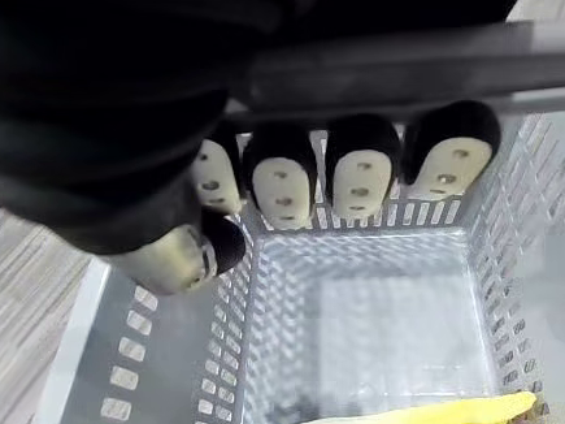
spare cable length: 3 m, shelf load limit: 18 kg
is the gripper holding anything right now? no, nothing visible
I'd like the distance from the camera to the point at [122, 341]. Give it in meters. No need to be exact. 0.19 m.
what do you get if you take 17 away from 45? 45 minus 17 is 28.
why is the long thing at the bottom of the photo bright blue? it's not blue, it's yellow
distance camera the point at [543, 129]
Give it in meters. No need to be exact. 0.23 m.
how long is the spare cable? the spare cable is 3 m long.
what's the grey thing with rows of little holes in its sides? it's a plastic basket.
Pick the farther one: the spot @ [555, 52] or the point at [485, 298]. The point at [485, 298].
